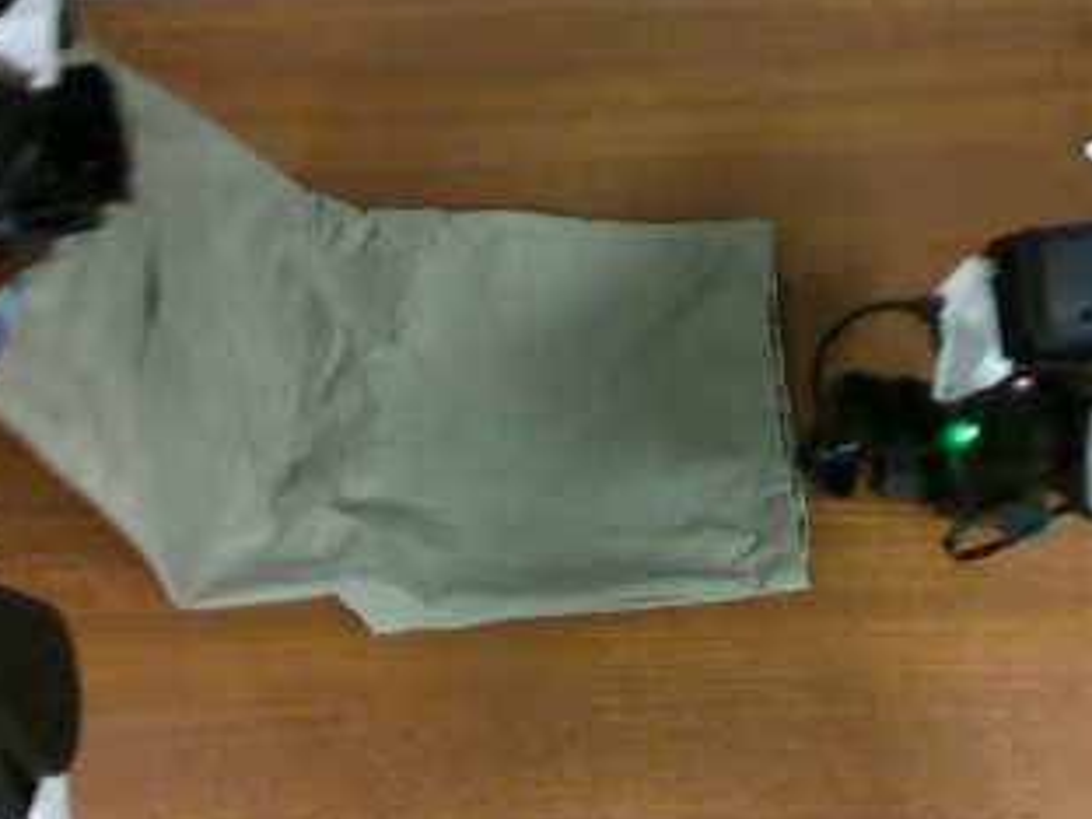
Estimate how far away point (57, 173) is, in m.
0.708
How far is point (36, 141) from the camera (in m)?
0.684
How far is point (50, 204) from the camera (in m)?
0.706
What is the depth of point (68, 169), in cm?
70.8
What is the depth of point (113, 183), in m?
0.705
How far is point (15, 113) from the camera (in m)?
0.662
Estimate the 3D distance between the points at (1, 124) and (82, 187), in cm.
5.6
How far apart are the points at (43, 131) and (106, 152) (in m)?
0.029
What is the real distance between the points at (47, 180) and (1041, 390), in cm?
45.1
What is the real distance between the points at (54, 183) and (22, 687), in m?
0.266
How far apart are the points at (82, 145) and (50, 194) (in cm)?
2.6
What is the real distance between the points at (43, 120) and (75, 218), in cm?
5.2
